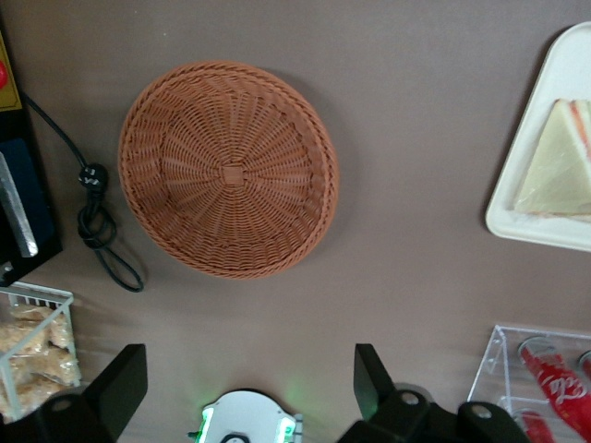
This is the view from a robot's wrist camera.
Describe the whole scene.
A round brown wicker basket lies on a plain grey-brown surface, with a black power cord and part of a dark device to its left and a wrapped sandwich on a white tray to its right. Along the bottom are a white basket of bagged food, a white device with green lights, and a clear container of red cans. Two black gripper fingers reach in from the bottom edge.

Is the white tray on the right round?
No, the part of the white tray in view has straight sides and a rounded corner, so it isn't round.

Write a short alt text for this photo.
A robot gripper's view of a tabletop with a round wicker basket, a tray of food, drink cans and a coiled cable.

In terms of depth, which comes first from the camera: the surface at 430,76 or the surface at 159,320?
the surface at 430,76

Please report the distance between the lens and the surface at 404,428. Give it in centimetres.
roughly 9 cm

